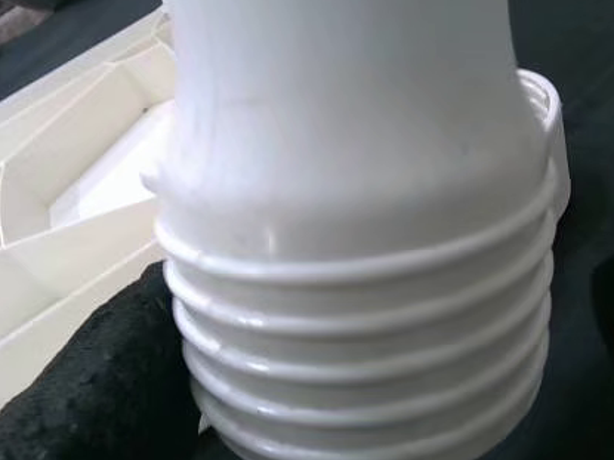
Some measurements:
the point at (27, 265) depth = 21.3 cm
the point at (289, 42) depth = 6.0 cm
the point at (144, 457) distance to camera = 7.0 cm
